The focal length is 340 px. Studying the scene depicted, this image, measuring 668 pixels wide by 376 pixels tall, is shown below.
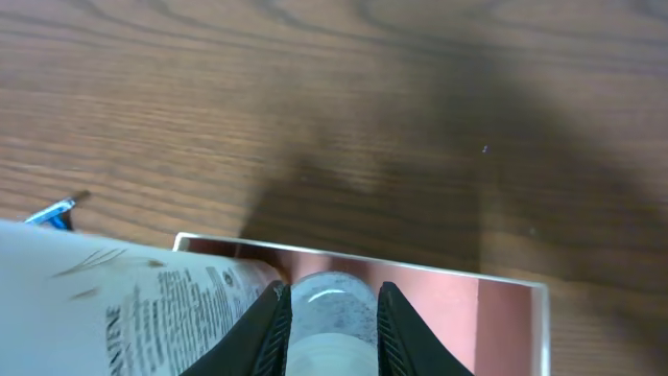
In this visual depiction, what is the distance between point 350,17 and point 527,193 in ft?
0.700

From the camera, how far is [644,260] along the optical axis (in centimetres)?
24.5

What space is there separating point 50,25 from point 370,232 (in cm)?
36.4

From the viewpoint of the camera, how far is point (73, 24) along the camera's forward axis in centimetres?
32.5

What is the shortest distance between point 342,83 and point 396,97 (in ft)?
0.155

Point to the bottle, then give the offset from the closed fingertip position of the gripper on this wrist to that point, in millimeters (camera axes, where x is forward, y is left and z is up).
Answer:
(333, 313), offset (2, -1, -1)

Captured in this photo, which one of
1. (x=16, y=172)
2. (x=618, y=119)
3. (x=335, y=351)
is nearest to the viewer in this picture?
(x=335, y=351)

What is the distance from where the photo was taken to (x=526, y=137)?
271 mm

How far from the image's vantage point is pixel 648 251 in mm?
246

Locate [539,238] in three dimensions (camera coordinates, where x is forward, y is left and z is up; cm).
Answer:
(25.3, -15.7, -3.9)

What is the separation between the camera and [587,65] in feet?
0.920

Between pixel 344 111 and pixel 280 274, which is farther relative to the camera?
pixel 344 111

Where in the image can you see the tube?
[136, 303]

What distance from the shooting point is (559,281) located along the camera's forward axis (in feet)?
0.806

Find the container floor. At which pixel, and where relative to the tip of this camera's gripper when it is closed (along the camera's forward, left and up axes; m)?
[511,319], offset (0.095, -0.102, -0.040)

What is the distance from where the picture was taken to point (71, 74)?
0.313 metres

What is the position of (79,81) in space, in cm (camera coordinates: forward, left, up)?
(31.1, 23.3, 9.7)

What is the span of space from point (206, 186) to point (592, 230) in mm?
303

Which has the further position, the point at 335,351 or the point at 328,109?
the point at 328,109

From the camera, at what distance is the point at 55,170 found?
0.293 metres
